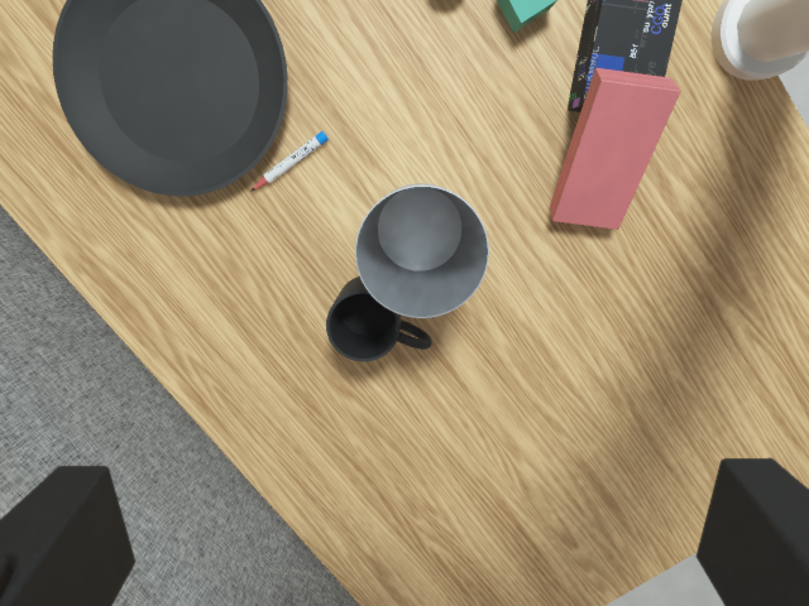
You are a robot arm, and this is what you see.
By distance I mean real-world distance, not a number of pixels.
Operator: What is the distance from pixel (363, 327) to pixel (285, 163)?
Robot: 18.7 cm
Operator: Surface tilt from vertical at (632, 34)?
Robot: 90 deg
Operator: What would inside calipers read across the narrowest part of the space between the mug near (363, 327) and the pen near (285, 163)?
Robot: 12.7 cm
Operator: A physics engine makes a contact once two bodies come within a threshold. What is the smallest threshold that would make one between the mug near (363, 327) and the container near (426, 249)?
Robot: 1.6 cm
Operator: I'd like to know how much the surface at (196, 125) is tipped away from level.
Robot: 0 deg
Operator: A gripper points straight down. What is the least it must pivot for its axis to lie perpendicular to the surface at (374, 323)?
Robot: 0 deg
